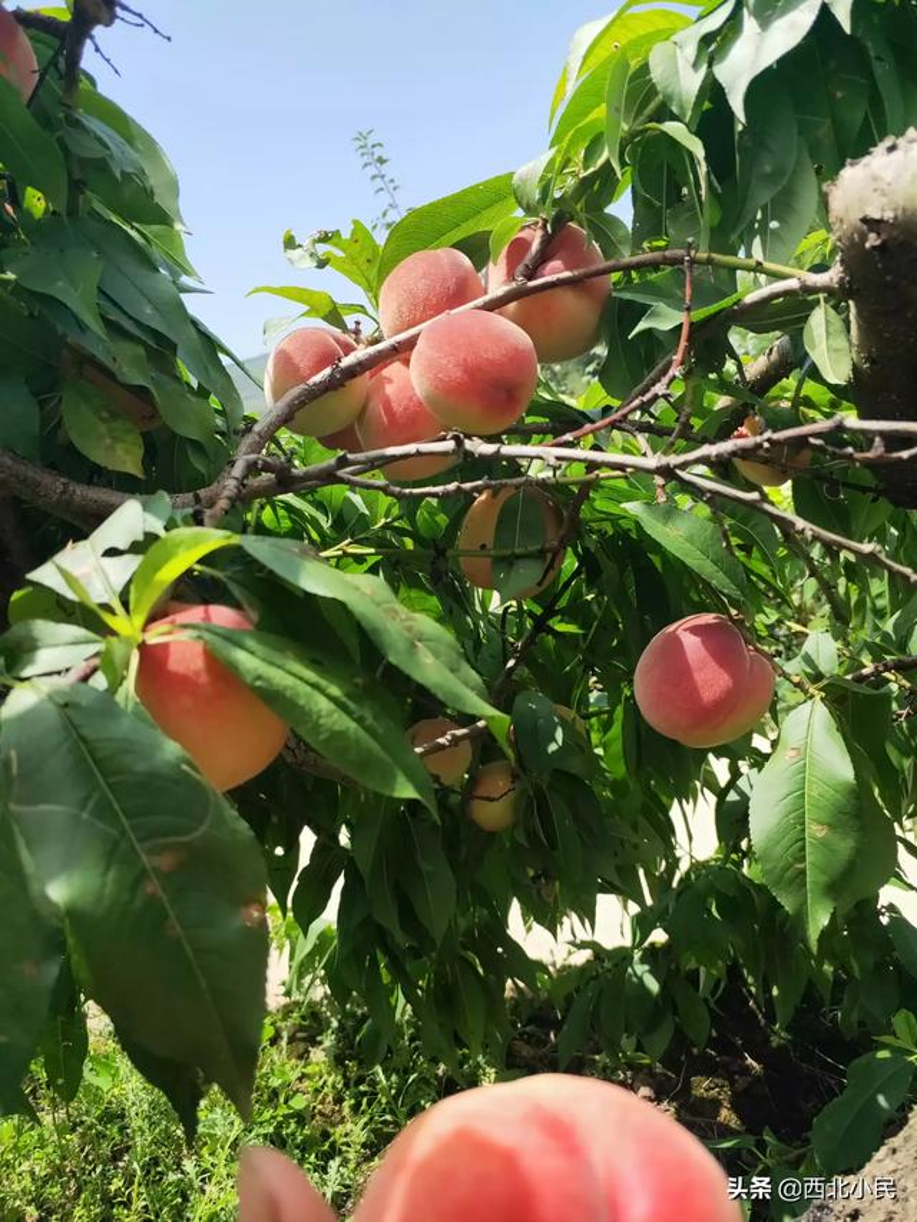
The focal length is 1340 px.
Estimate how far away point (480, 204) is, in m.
0.807
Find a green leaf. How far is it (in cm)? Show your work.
Location: (384, 623)
Endpoints: (247, 535), (505, 718)
Size in pixels = √((505 − 247)² + (718 − 535)²) = 316 px
Actual size ≈ 10.9 cm
Depth = focal length × actual size ÷ size in pixels = 1340 × 10.9 ÷ 316 = 46.2 cm
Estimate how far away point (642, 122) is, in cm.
75.0
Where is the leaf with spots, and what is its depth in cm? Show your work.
Location: (807, 815)
Endpoints: (810, 701), (810, 941)
Size in pixels = 941 − 701 = 240 px
Actual size ≈ 11.8 cm
Depth = focal length × actual size ÷ size in pixels = 1340 × 11.8 ÷ 240 = 65.9 cm
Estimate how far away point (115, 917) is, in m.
0.398
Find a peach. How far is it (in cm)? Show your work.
Location: (207, 701)
Endpoints: (159, 619), (251, 777)
Size in pixels = √((251 − 159)² + (777 − 619)²) = 183 px
Actual size ≈ 6.5 cm
Depth = focal length × actual size ÷ size in pixels = 1340 × 6.5 ÷ 183 = 47.6 cm
